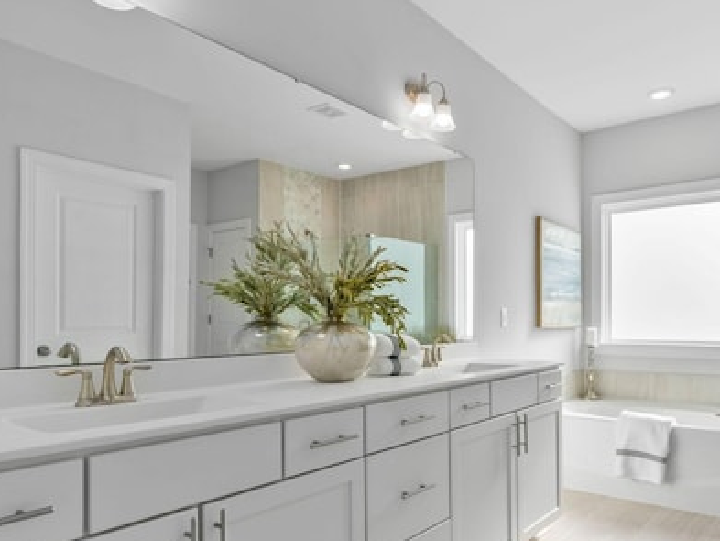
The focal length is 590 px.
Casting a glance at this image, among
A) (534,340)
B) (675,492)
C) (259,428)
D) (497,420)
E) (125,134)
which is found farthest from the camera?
(534,340)

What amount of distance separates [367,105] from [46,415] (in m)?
1.63

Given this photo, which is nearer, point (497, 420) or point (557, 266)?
point (497, 420)

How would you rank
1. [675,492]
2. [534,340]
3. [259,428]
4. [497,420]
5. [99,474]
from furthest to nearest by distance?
[534,340], [675,492], [497,420], [259,428], [99,474]

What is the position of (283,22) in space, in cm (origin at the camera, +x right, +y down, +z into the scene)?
(-25, -85, 215)

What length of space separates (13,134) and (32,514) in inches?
36.4

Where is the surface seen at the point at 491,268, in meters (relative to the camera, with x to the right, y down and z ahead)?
(0.72, -0.01, 3.14)

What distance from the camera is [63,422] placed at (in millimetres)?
1436

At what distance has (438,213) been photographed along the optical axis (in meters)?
2.82

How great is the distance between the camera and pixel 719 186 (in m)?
3.56

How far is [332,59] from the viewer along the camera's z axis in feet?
7.60

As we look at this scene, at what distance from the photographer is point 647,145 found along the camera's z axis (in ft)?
12.8

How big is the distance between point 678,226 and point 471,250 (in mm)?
1787

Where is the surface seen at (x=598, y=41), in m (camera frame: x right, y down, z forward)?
(1.20, -1.15, 2.93)

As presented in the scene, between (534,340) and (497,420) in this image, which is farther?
(534,340)

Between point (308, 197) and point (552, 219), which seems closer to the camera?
point (308, 197)

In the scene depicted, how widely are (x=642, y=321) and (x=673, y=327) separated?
21 cm

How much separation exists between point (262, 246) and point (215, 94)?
0.50 meters

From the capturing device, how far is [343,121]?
2.38 meters

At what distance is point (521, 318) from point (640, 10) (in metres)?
1.68

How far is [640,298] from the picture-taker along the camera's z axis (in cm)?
393

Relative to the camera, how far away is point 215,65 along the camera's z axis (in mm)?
1967

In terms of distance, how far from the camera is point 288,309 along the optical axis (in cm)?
213
